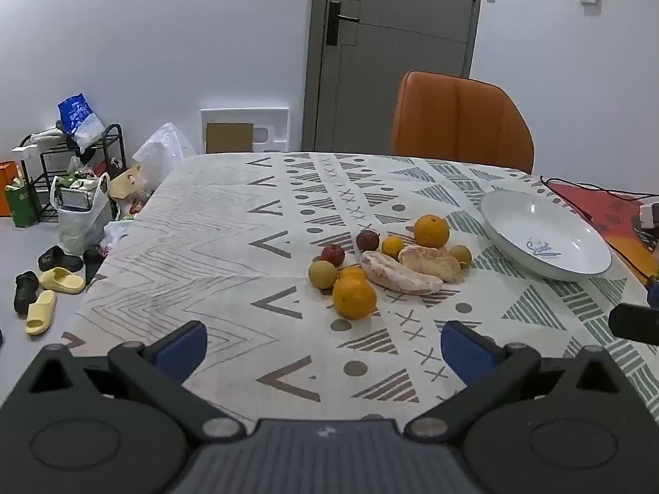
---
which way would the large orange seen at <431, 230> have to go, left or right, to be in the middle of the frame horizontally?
Left
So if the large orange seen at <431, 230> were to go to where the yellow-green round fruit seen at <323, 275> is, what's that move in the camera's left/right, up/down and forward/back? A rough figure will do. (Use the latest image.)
Left: 12 cm, then down: 4 cm, then back: 7 cm
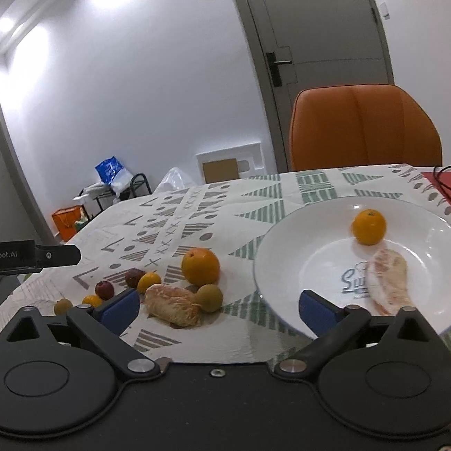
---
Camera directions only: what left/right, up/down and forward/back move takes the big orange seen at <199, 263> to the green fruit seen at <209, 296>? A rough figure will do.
Right: 1 cm, then down: 3 cm, then back: 3 cm
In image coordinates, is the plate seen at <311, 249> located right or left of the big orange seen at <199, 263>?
Right
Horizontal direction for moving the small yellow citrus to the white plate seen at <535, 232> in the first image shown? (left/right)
Right
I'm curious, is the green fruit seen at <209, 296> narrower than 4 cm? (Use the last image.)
Yes
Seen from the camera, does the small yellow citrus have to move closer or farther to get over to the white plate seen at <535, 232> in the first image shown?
Farther
